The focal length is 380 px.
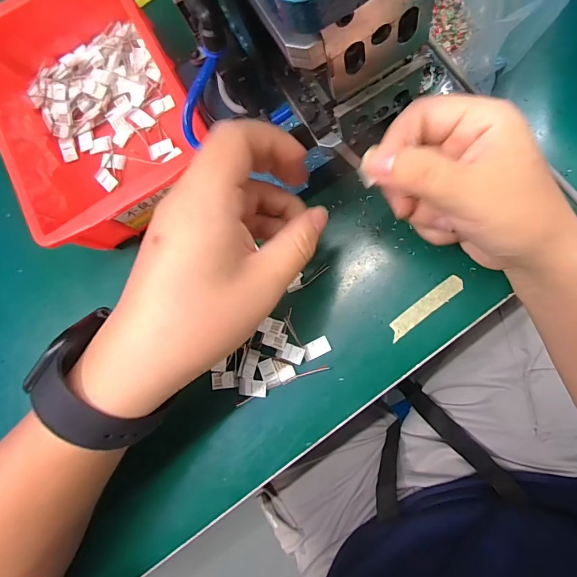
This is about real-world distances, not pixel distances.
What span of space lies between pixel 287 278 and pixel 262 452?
0.151 m

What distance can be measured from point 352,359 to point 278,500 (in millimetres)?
291

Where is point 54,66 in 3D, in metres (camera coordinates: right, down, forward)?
(-0.200, -0.194, 0.344)

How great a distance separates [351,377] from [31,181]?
282mm

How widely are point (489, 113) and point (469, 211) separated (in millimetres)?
51

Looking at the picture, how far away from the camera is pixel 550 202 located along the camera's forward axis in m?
0.178

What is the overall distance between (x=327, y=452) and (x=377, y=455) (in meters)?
0.062

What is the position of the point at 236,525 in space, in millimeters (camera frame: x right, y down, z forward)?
(-118, 578, 1013)

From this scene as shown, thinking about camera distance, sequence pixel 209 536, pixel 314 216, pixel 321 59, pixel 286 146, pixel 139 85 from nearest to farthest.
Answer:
pixel 321 59, pixel 286 146, pixel 314 216, pixel 139 85, pixel 209 536

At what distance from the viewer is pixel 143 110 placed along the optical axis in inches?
12.73

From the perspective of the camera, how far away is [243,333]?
19.1cm

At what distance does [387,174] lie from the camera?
18.5cm

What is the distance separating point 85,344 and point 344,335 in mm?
159

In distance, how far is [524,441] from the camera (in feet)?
1.289

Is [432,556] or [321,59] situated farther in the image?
[432,556]

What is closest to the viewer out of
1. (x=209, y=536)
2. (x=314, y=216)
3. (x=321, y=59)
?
(x=321, y=59)

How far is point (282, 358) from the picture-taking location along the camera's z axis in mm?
281

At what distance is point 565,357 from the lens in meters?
0.252

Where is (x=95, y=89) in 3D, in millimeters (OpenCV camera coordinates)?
(-159, -169, 330)

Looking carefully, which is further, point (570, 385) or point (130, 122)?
point (130, 122)

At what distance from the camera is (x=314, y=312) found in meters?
0.284

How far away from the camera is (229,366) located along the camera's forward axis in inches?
11.51

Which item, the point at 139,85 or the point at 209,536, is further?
the point at 209,536
